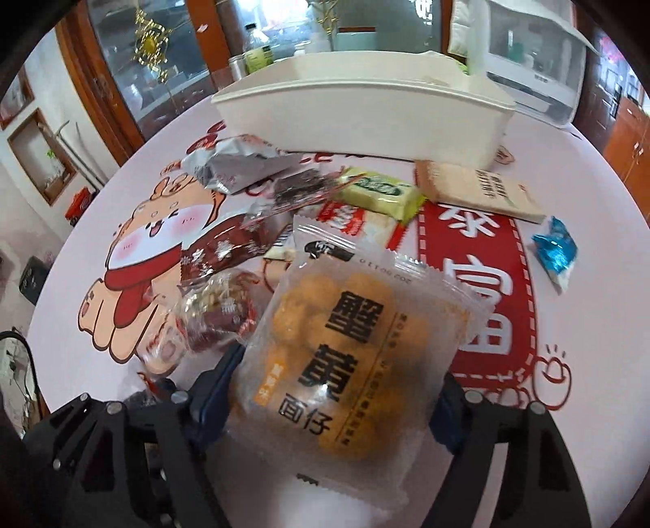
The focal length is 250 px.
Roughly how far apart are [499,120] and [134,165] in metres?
0.625

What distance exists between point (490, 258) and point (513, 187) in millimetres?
90

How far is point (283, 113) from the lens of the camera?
20.6 centimetres

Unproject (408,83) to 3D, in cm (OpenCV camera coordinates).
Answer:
(6.7, -15.8, 14.6)

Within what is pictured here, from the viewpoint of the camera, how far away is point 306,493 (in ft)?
0.323

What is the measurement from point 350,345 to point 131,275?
241 millimetres

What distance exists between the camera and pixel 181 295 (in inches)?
6.94

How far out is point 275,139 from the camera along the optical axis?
0.241 metres

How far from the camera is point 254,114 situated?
21.2 cm

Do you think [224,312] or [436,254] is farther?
[436,254]

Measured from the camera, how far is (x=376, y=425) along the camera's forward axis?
0.077 meters

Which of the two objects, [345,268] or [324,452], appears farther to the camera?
[345,268]

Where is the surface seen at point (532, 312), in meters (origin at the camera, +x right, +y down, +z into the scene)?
(0.145, 0.023, 0.129)

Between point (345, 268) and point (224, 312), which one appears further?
point (224, 312)

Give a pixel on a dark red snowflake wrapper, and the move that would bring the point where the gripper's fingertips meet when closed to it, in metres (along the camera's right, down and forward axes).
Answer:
[228, 248], offset (-0.073, -0.060, 0.043)

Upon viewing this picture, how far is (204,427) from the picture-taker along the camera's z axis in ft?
0.207

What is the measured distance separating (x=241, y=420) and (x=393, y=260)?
0.092m

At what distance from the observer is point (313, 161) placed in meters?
0.241
